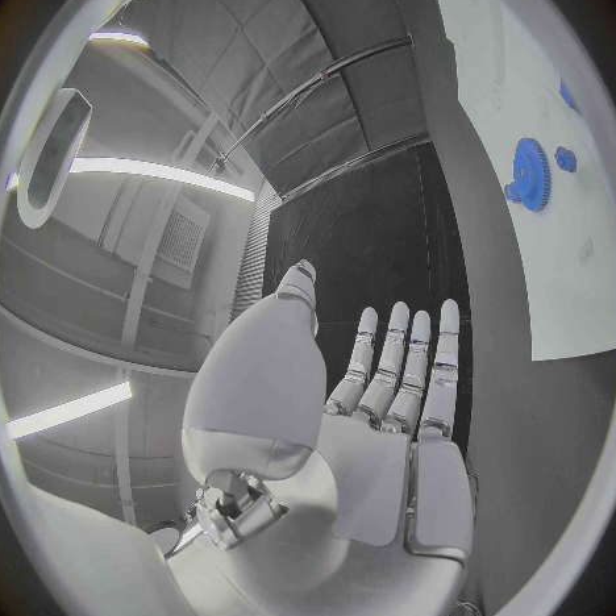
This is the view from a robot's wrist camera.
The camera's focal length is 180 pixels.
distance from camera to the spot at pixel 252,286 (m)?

1.64 metres

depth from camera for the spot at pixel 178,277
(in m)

1.79 metres

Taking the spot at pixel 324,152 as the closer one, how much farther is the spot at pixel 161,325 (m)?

0.55 metres

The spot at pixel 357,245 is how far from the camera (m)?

0.95 metres

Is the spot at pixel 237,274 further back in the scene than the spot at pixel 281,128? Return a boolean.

true

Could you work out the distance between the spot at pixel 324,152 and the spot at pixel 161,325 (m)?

2.07 metres

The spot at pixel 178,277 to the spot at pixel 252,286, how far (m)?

1.02 metres

